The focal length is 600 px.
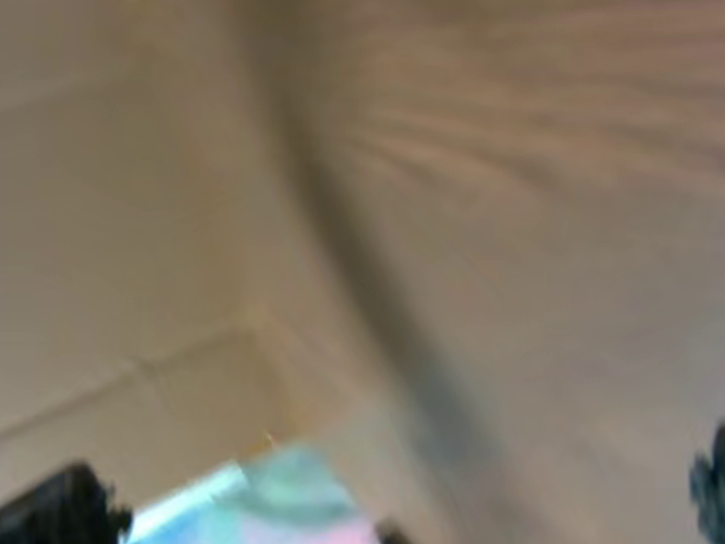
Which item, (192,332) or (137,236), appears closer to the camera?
(137,236)

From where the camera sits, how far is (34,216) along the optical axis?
0.742 metres

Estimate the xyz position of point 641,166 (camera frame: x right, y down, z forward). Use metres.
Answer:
(0.077, -0.029, 0.162)

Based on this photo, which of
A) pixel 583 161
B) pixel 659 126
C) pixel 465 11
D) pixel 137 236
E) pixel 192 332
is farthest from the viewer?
pixel 192 332

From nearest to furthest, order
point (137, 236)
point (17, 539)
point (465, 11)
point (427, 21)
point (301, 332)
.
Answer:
point (17, 539)
point (465, 11)
point (427, 21)
point (301, 332)
point (137, 236)

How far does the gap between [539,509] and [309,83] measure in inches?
10.49

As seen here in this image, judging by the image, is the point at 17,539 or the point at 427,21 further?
the point at 427,21

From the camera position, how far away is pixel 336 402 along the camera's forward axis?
612mm

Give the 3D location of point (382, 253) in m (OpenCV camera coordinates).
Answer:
(0.013, -0.011, 0.354)

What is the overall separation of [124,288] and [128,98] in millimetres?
245

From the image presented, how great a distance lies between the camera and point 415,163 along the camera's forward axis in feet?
0.904

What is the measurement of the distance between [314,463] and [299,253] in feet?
1.965

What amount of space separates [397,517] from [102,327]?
47.0 centimetres

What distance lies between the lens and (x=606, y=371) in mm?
211

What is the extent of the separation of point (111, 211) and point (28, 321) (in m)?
0.172

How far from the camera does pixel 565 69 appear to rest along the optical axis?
0.567ft

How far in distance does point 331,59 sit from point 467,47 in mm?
121

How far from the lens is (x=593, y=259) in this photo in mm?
195

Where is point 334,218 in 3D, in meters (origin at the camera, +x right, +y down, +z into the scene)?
(-0.018, -0.036, 0.404)

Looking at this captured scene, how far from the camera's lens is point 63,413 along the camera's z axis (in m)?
0.804

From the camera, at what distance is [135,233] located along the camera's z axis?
2.605 feet

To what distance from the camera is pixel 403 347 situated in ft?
1.260
